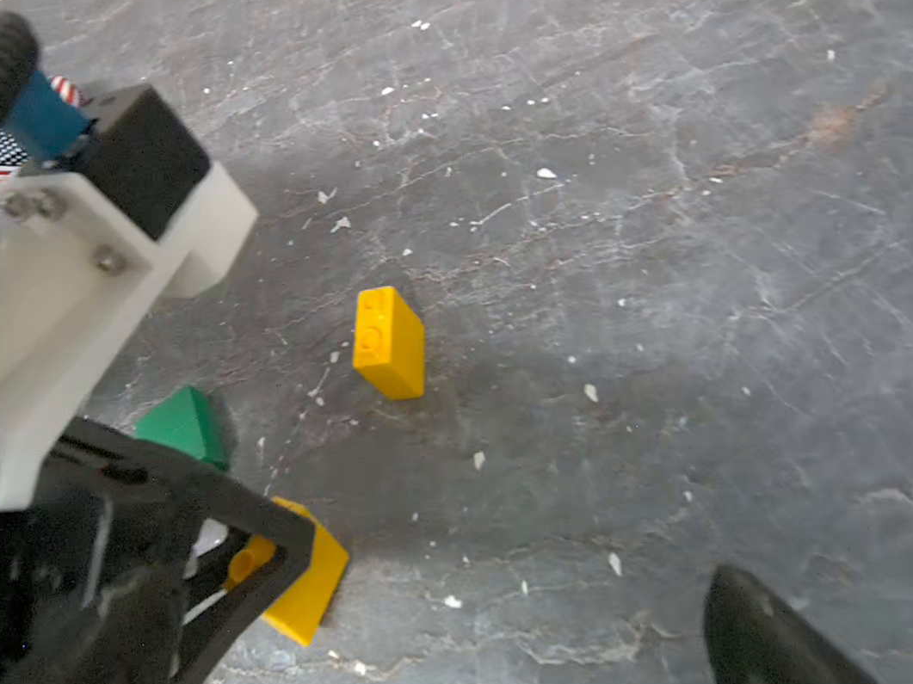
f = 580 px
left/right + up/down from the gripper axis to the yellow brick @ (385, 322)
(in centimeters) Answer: Left by 2.5 centimeters; down by 3.3 centimeters
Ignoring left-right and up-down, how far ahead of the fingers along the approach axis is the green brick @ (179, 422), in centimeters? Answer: 14.4 centimeters
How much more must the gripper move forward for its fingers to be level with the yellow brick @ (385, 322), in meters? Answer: 0.132 meters
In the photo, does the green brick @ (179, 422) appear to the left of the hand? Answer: Yes
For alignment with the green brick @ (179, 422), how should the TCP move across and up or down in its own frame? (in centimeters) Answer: Left by 12.3 centimeters; down by 9.1 centimeters
